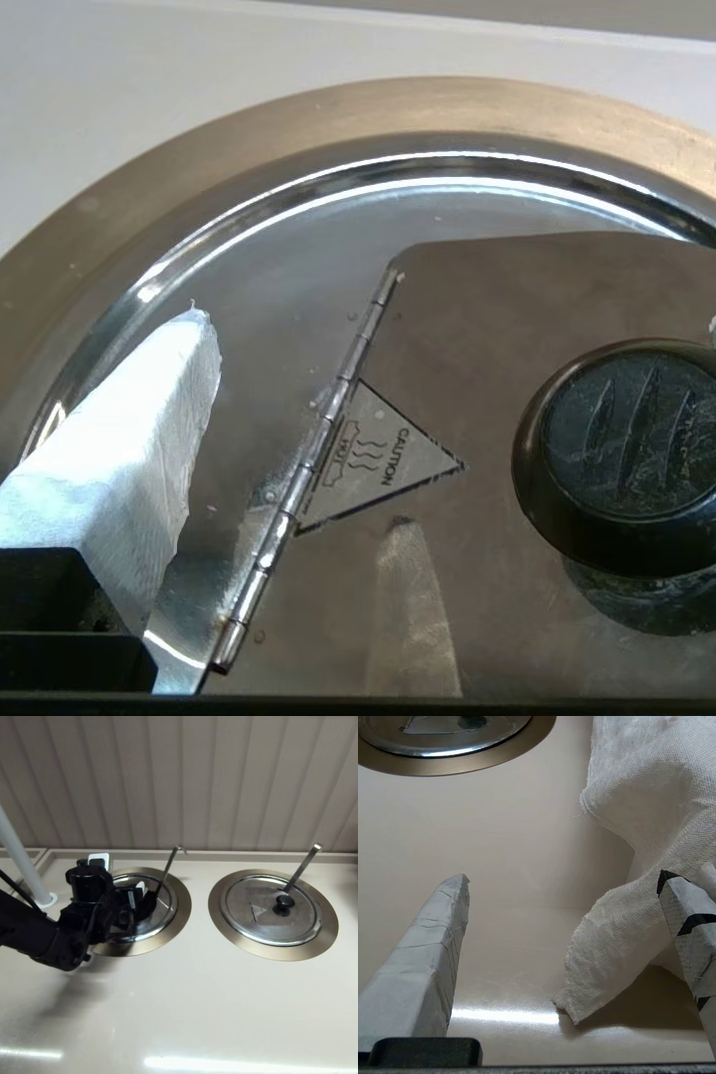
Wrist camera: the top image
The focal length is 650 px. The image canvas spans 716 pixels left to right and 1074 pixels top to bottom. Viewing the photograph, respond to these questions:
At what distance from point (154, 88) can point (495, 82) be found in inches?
4.46

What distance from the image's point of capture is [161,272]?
0.173 meters

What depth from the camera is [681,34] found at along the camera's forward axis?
0.234m

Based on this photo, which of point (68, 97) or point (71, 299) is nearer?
point (71, 299)

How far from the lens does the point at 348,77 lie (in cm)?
22.5

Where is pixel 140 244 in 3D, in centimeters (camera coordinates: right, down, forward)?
(-5.7, -3.0, 17.6)

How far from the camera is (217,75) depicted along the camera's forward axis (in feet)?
0.738

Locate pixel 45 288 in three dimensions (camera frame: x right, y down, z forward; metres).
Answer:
(-0.079, -0.018, 0.170)

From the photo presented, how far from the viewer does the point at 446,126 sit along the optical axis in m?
0.200

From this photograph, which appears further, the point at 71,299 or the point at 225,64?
the point at 225,64

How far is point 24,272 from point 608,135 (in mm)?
173

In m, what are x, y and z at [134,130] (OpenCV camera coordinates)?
(-0.071, -0.072, 0.212)

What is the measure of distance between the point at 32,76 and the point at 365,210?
127 mm

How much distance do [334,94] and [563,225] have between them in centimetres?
8.5

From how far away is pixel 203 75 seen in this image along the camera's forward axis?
225 millimetres

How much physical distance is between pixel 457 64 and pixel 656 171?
0.083 meters

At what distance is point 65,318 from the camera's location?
0.164 metres

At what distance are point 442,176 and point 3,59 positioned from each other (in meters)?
0.157

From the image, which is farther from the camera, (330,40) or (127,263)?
(330,40)

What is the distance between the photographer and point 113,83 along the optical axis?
0.729 feet

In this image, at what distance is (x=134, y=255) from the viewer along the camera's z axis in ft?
0.569
